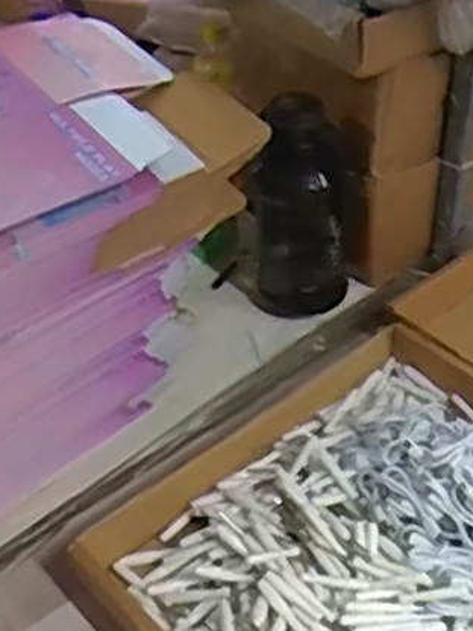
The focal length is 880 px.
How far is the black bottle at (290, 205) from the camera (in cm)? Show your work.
Edges: (319, 99), (263, 311)
Actual size ≈ 22.5 cm
Size in pixels = √((319 − 263)² + (311 − 99)²) = 219 px
Depth = focal length × actual size ÷ size in pixels = 880 × 22.5 ÷ 219 = 90.4 cm
